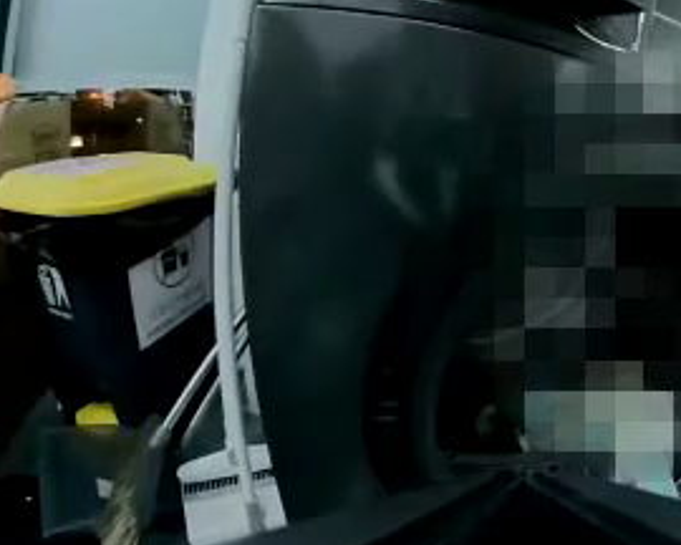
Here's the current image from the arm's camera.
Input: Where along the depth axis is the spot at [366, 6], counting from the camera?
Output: 16.5 cm, roughly.
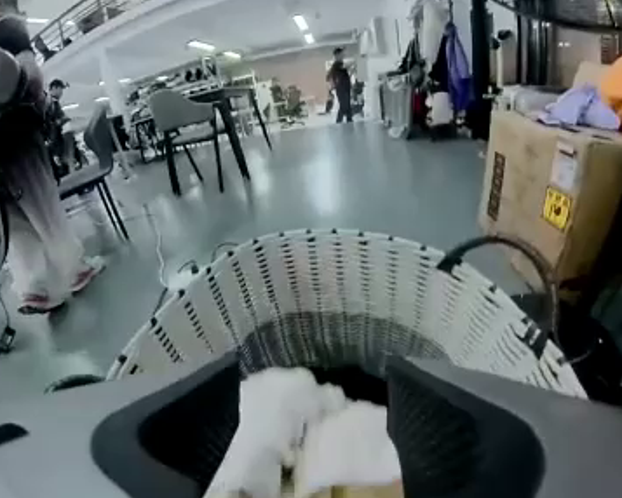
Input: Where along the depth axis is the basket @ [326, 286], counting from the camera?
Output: 38.3 cm, roughly.
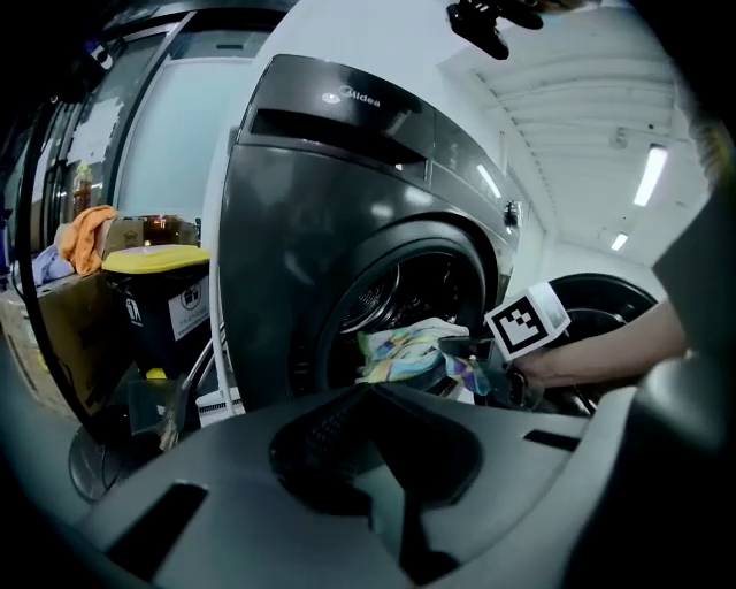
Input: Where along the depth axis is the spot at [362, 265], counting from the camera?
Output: 19.0 cm, roughly.
